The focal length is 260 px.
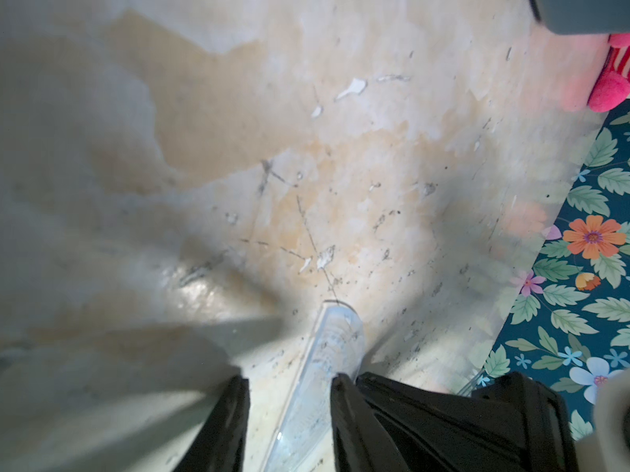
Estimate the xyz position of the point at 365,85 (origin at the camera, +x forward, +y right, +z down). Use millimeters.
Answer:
(90, 17, -47)

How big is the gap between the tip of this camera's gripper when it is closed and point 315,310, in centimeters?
2.9

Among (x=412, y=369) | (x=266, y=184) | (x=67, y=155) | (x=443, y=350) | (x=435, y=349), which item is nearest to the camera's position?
(x=67, y=155)

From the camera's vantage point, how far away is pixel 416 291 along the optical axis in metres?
0.187

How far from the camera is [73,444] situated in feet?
0.200

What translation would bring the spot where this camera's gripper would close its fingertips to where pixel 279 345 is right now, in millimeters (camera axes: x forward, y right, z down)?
(9, -6, -10)

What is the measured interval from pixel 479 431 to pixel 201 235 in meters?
0.158

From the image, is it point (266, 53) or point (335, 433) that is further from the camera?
point (335, 433)

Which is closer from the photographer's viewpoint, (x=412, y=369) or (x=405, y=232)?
(x=405, y=232)

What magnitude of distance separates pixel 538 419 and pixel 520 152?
0.649ft

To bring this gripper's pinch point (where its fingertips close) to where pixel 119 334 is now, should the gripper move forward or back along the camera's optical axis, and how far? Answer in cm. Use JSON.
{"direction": "back", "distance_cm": 3.4}

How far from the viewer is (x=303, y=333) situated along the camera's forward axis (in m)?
0.112

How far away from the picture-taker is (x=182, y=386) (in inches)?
3.07

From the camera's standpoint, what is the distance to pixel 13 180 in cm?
4.0

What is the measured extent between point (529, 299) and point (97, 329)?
866 mm

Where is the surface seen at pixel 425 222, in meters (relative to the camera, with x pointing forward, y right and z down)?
(0.158, 0.062, -0.007)

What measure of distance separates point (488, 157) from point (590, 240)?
65.1 centimetres

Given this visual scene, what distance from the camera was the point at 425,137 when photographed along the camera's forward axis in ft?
0.418

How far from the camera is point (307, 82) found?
74 millimetres

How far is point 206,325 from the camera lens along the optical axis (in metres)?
0.077

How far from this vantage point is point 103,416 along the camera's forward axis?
64 millimetres

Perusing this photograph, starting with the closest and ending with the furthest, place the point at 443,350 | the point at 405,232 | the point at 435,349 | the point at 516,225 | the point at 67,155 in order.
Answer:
the point at 67,155 < the point at 405,232 < the point at 435,349 < the point at 443,350 < the point at 516,225

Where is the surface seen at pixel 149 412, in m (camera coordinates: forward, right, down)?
(0.073, -0.049, 0.049)

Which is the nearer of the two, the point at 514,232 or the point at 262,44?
the point at 262,44

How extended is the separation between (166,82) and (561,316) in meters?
0.871

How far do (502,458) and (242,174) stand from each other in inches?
6.56

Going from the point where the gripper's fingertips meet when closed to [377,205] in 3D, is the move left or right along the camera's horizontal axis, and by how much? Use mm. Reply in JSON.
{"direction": "right", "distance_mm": 35}
